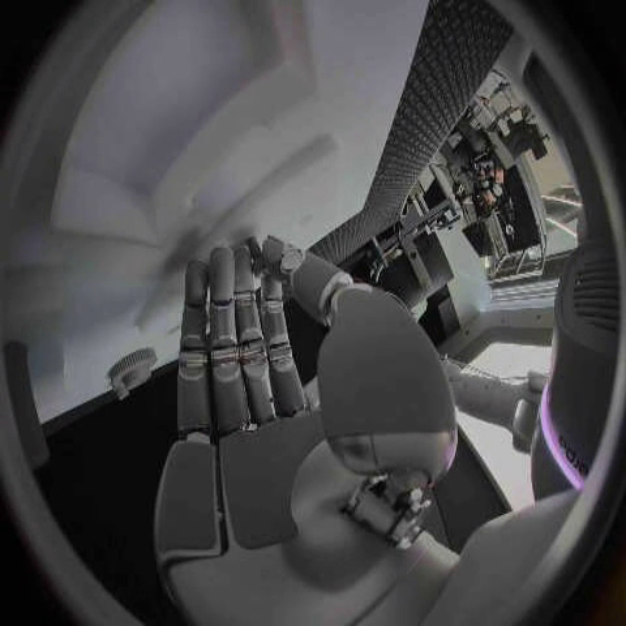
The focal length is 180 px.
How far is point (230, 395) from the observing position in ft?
0.260

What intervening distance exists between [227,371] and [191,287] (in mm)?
44

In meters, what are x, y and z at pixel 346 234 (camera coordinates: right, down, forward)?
(0.071, -0.118, 0.312)

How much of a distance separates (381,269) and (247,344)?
1143 millimetres

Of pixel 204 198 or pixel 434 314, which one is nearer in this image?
pixel 204 198

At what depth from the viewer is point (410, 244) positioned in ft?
3.376

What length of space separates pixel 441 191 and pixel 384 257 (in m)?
0.644

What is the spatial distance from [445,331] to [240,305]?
4124 mm

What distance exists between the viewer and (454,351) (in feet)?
8.327

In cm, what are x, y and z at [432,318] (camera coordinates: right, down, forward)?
(256.0, 10.7, 309.3)

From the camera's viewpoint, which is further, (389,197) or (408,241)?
(408,241)

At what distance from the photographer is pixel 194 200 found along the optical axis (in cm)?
6.2

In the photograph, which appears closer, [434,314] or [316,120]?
[316,120]

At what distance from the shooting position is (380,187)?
19.9 cm

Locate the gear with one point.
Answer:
(128, 373)

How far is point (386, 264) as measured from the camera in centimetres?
105.2

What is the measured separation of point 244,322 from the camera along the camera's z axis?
3.94 inches

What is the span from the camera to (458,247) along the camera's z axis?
2.405 m
